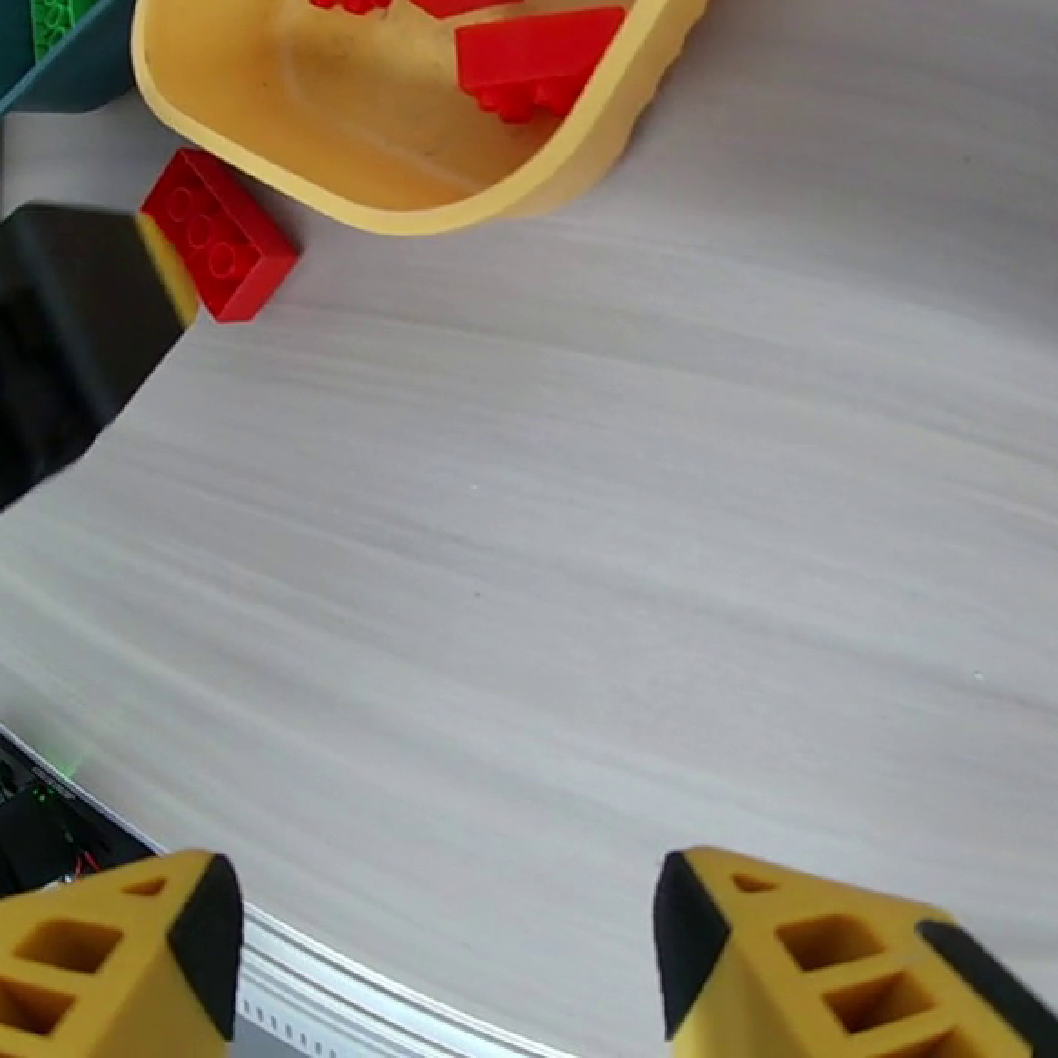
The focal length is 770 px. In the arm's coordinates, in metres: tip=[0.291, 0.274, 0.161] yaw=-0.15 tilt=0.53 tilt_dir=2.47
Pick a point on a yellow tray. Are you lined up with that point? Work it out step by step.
Yellow tray: at (340, 108)
Spot straight below the gripper: (695, 580)
Gap right in the image ≈ -0.117 m
Gap up in the image ≈ 0.151 m
Image right, in the arm's axes = (cos(yaw), sin(yaw)) = (cos(-0.15), sin(-0.15)) = (0.989, -0.149)
Image up, in the arm's axes = (-sin(yaw), cos(yaw)) = (0.149, 0.989)
Move = gap right × image right + gap up × image up = -0.117 × (0.989, -0.149) + 0.151 × (0.149, 0.989) = (-0.093, 0.167) m
Goal = tip + move = (0.291, 0.274) + (-0.093, 0.167) = (0.198, 0.441) m
Distance to move = √((-0.093)² + 0.167²) = 0.191 m
Lined up (within 0.02 m)? 0.191 ≥ 0.02, so no
